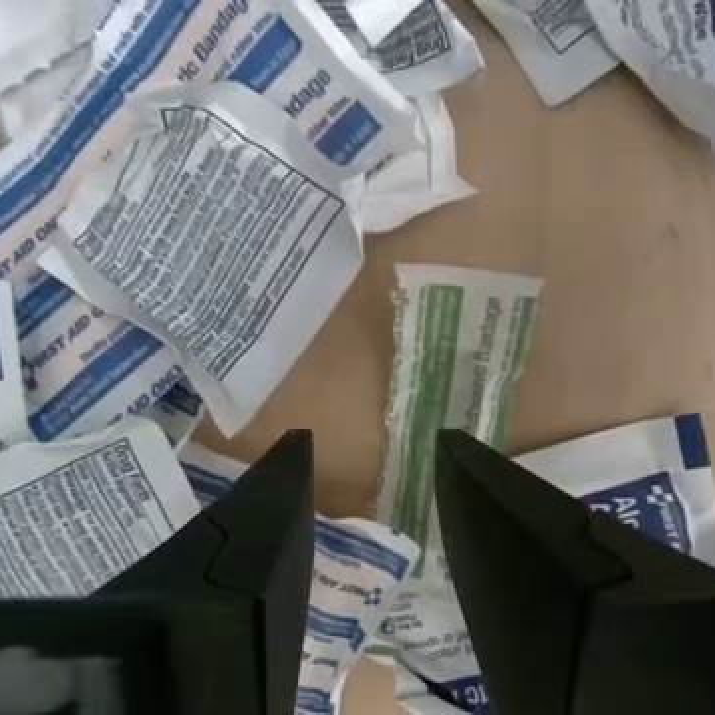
* **the green-printed packet at pixel (457, 368) lateral position vs fingertips (inches):** right 0.5
* **remaining stroke from the jaw tips to the green-printed packet at pixel (457, 368) (inches):** 0.5
* **gripper line to the green-printed packet at pixel (457, 368), vertical (wrist cam) (inches):** up 0.5
